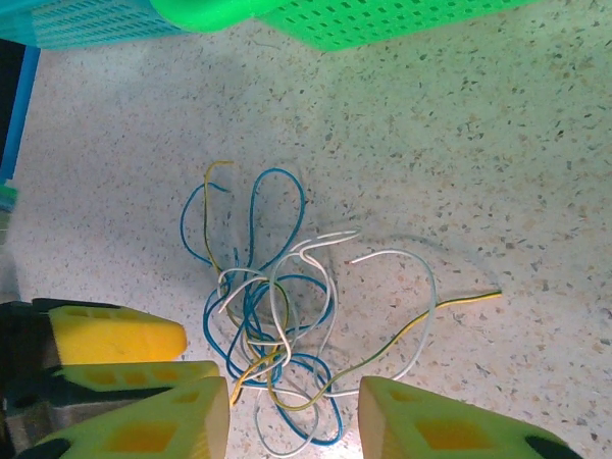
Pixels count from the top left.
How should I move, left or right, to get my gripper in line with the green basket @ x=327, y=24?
right

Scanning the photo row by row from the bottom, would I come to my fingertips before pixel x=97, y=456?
no

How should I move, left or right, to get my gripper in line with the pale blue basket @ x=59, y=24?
left

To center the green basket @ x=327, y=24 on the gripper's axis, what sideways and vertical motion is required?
right: 1.7 cm, up: 8.4 cm

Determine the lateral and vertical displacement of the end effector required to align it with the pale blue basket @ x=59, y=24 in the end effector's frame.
left: 18.8 cm, up: 9.4 cm

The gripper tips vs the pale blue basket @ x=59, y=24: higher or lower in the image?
lower

